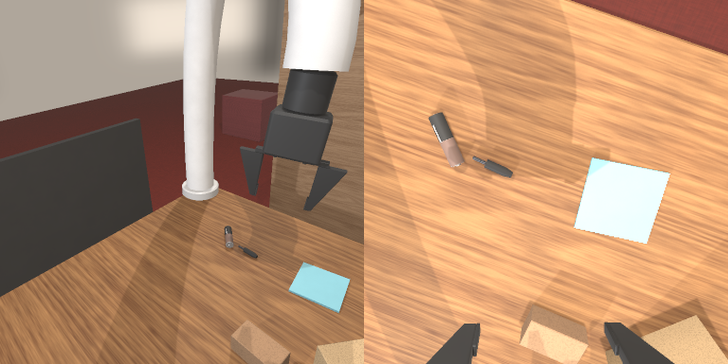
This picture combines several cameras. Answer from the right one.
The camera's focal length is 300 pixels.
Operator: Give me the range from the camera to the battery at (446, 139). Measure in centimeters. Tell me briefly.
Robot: The battery at (446, 139) is at a depth of 26.5 centimeters.
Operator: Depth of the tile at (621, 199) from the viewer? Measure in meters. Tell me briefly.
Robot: The distance between the lens and the tile at (621, 199) is 0.286 meters.
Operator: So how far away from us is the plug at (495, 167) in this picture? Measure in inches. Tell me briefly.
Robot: The plug at (495, 167) is at a depth of 10.9 inches.
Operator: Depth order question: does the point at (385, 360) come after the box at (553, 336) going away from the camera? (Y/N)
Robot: Y
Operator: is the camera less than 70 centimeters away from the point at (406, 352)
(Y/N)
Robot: Y
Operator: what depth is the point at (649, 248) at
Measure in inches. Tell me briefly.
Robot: The distance between the lens and the point at (649, 248) is 11.8 inches.
